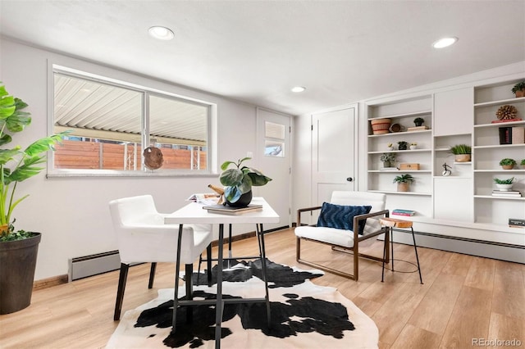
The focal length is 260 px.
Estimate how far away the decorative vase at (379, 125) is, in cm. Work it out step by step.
Edges: (370, 123), (391, 123)
True size ≈ 32.0 cm
Apparent size = 391 - 370 = 21 px
Depth = focal length * true size / apparent size = 260 * 32.0 / 21 = 396.2 cm
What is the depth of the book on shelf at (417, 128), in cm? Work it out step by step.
Edges: (406, 129), (428, 127)
True size ≈ 31.3 cm
Apparent size = sqrt((428 - 406)^2 + (129 - 127)^2) = 22 px
Depth = focal length * true size / apparent size = 260 * 31.3 / 22 = 369.9 cm
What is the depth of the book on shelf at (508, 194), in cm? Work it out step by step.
Edges: (491, 193), (521, 194)
True size ≈ 35.1 cm
Apparent size = sqrt((521 - 491)^2 + (194 - 193)^2) = 30 px
Depth = focal length * true size / apparent size = 260 * 35.1 / 30 = 304.2 cm
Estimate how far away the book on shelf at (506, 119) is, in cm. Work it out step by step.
Edges: (491, 121), (521, 118)
True size ≈ 35.9 cm
Apparent size = sqrt((521 - 491)^2 + (121 - 118)^2) = 30 px
Depth = focal length * true size / apparent size = 260 * 35.9 / 30 = 311.1 cm
